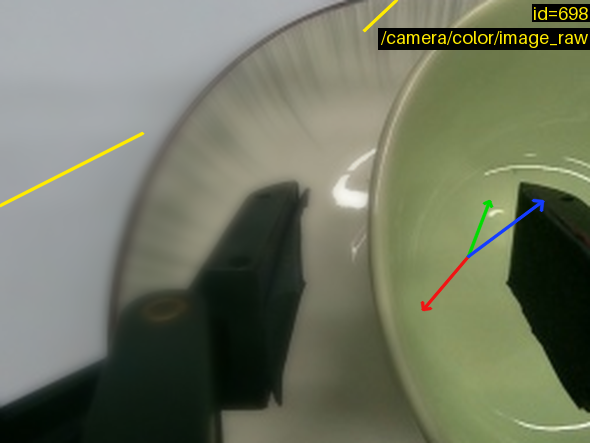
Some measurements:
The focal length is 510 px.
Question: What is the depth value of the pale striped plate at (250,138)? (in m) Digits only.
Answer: 0.145

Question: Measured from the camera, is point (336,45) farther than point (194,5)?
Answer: no

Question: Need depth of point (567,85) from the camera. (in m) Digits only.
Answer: 0.120

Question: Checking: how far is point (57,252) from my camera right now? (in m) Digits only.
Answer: 0.150

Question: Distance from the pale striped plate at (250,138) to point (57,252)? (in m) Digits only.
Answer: 0.062

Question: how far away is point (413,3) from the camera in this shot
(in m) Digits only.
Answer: 0.145

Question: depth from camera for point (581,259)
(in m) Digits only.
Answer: 0.072

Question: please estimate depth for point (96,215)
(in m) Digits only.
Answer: 0.153

